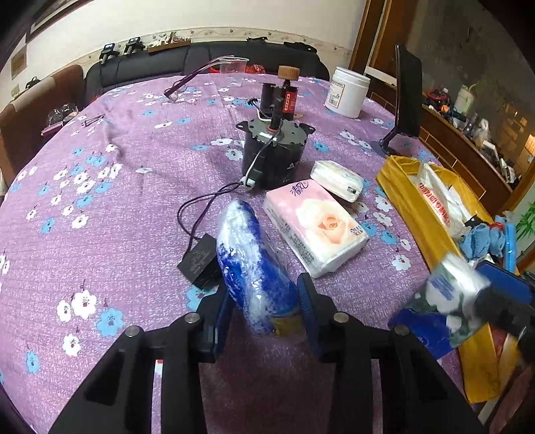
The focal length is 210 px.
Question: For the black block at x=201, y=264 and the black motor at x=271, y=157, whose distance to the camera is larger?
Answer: the black motor

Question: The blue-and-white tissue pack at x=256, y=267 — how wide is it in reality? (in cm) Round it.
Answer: 3 cm

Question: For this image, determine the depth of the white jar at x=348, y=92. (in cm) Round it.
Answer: 35 cm

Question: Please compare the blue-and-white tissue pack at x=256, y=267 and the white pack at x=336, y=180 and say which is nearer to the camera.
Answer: the blue-and-white tissue pack

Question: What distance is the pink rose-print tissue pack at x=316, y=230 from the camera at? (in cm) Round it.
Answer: 14 cm

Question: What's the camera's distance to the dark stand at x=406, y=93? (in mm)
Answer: 222 mm

